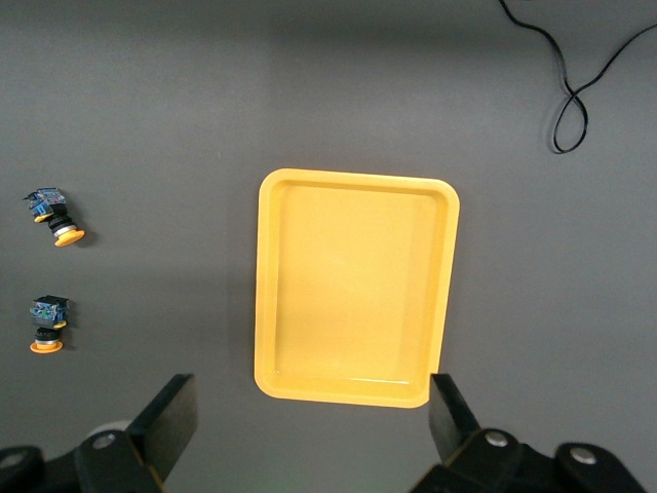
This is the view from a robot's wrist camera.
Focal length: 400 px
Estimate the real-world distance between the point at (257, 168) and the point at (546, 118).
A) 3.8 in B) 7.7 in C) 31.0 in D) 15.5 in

D

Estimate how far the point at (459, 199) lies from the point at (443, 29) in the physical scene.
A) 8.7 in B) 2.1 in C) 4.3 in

A

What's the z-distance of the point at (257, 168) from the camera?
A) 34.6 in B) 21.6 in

B

